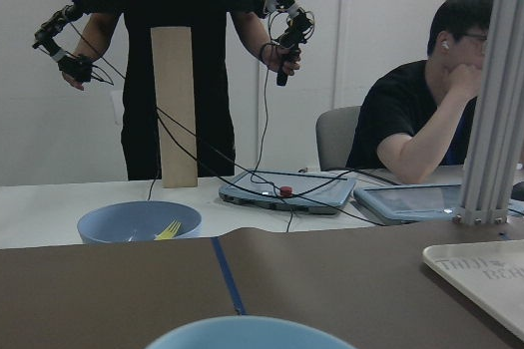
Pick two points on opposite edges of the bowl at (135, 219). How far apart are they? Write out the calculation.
Real size ≈ 19.5 cm
Opposite edges: (77, 224), (200, 217)
Size in the image = sqrt((200 - 77)^2 + (224 - 217)^2) = 123 px
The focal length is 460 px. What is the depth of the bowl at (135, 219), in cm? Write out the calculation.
Distance = focal length * real size / size in the image = 460 * 19.5 / 123 = 72.9 cm
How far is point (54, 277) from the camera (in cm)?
54.6
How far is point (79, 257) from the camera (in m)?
0.598
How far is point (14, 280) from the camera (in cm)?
54.2
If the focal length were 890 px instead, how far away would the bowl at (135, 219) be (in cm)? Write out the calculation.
Distance = focal length * real size / size in the image = 890 * 19.5 / 123 = 141.1 cm
